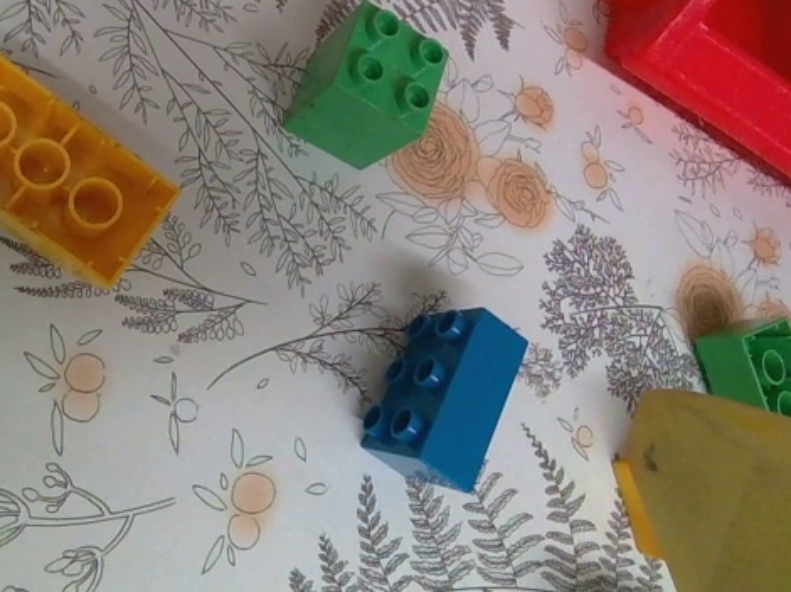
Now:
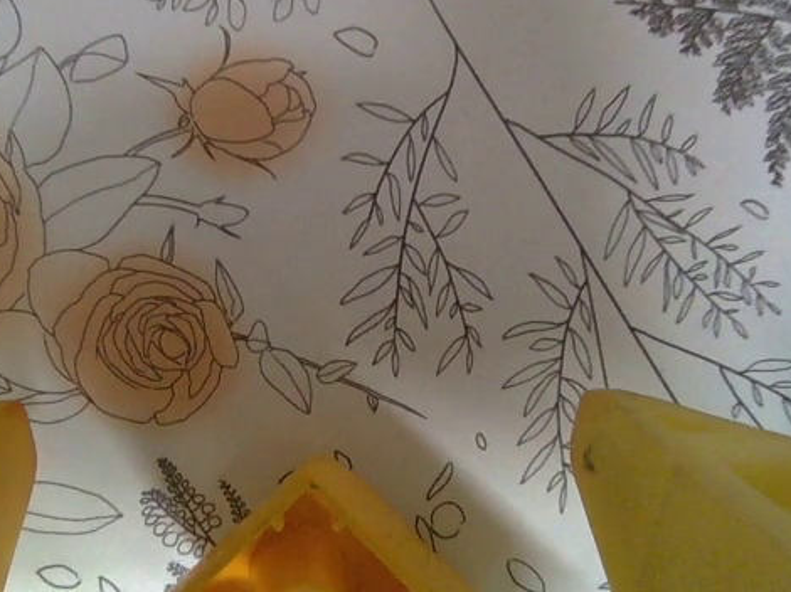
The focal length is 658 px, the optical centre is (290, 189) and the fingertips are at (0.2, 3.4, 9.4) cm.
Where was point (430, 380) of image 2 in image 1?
[56, 57]
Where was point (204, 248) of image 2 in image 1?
out of view
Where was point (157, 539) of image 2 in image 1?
out of view
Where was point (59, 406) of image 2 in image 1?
out of view
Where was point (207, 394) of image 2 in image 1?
out of view
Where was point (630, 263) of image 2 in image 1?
out of view
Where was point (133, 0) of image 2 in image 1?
out of view
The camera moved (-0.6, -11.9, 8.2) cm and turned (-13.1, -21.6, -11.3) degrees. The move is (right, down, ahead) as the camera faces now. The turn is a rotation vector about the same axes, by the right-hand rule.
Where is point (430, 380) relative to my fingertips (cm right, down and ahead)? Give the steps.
Match in image 1: (56, 57)
Lens distortion: small
Corrected for the turn = (56, 57) rotated by (13.1, 21.6, 11.3) degrees = (351, -120)
Parallax in y = -120 - 380 = -500 px
Pixels from centre = -120 - 189 = -309 px
Depth = (focal length * move down - pixels from centre * move ahead) / parallax = (658 * (-11.9) - (-309) * 8.2) / (-500) = (-7830.2 - (-2533.8)) / (-500) = -5296.4 / (-500) = 10.6 cm
Right of the camera = (x - centre x) * depth / focal length = (430 - 290) * 10.6 / 658 = 2.3 cm
Down from the camera = (y - centre y) * depth / focal length = (380 - 189) * 10.6 / 658 = 3.1 cm
From the fingertips = (right, down, depth) - fingertips = (2.3, 3.1, 10.6) - (0.2, 3.4, 9.4) = (2.1, -0.3, 1.2) cm
Between the fingers? maybe
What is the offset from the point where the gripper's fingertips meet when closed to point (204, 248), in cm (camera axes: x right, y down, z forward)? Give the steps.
Match in image 1: out of view, so can't triangulate
Depth ~ 10.4 cm
Right of the camera = (x - centre x) * depth / focal length = (204 - 290) * 10.4 / 658 = -1.4 cm
Down from the camera = (y - centre y) * depth / focal length = (248 - 189) * 10.4 / 658 = 0.9 cm
From the fingertips = (right, down, depth) - fingertips = (-1.4, 0.9, 10.4) - (0.2, 3.4, 9.4) = (-1.6, -2.5, 1.0) cm
Between the fingers? no
